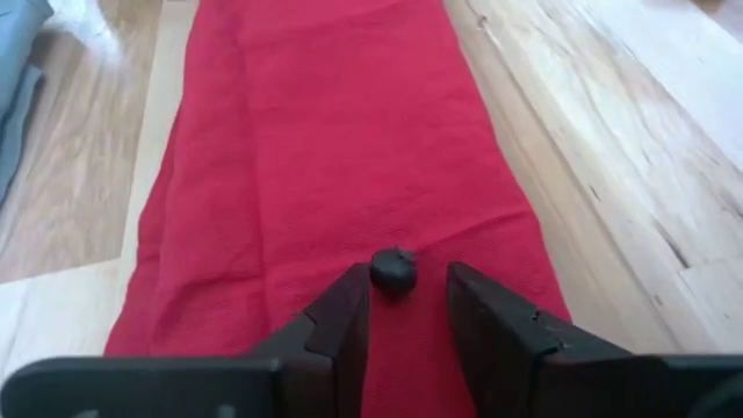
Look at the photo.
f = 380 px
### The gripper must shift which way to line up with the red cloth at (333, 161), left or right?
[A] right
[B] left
[B] left

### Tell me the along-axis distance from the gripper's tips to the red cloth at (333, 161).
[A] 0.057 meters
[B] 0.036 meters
[B] 0.036 meters

